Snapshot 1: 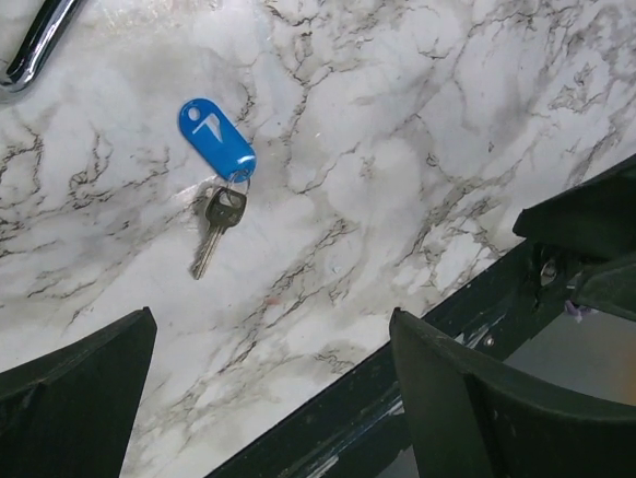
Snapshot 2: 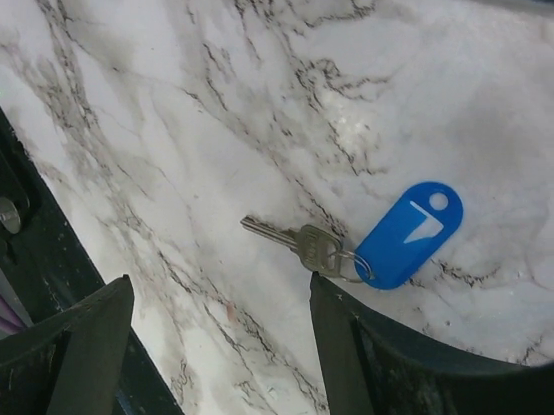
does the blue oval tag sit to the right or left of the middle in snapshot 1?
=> left
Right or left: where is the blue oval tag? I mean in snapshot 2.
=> right
